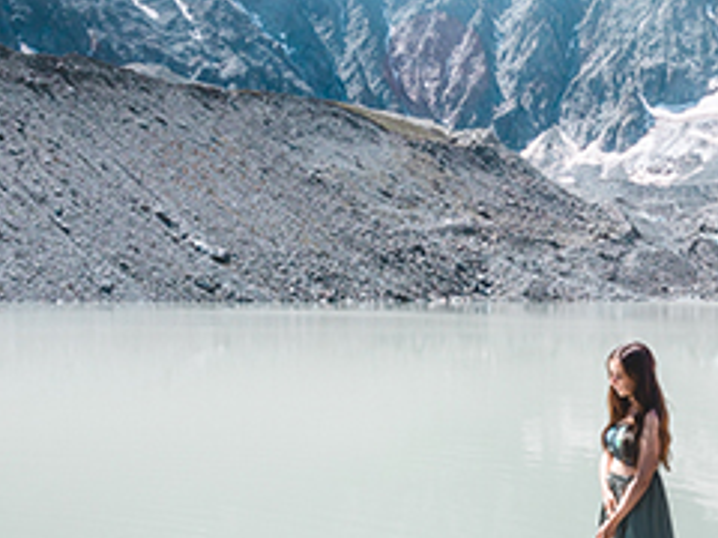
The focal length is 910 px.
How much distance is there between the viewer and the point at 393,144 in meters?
72.4

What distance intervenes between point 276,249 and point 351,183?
12.4 m

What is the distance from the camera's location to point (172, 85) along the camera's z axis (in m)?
67.2

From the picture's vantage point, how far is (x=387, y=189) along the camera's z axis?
65.2m

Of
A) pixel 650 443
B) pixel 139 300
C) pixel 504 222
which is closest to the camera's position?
pixel 650 443

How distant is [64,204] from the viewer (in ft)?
168

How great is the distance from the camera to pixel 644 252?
67.0 metres

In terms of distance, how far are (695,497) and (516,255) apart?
52.3 m

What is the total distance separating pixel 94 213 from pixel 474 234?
23.4 metres

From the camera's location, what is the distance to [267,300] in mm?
49374

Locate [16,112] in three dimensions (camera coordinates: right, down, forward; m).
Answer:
(-17.94, -8.46, 57.01)

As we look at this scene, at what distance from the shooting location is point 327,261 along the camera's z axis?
2118 inches

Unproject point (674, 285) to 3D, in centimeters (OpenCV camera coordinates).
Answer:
(2346, 113, 6512)

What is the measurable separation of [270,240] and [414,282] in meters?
8.34

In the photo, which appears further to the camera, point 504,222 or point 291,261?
point 504,222

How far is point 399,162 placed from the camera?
70.3 meters

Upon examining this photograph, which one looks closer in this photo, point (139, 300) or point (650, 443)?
point (650, 443)

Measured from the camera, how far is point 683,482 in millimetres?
10683

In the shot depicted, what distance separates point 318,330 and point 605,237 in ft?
138

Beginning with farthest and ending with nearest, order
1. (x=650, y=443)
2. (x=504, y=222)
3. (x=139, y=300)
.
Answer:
(x=504, y=222)
(x=139, y=300)
(x=650, y=443)

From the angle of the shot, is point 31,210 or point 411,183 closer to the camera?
point 31,210

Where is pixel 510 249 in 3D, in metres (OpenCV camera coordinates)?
(10.39, -1.36, 62.15)

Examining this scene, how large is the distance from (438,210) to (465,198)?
188 inches
